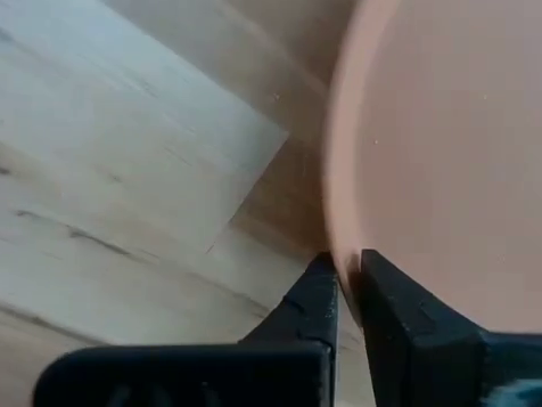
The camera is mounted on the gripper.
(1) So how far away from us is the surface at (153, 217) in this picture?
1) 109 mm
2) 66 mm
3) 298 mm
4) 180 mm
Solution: 1) 109 mm
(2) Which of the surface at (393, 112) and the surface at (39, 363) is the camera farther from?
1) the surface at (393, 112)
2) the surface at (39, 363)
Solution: 2) the surface at (39, 363)
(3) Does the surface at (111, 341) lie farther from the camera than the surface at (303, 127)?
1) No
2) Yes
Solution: 2) Yes
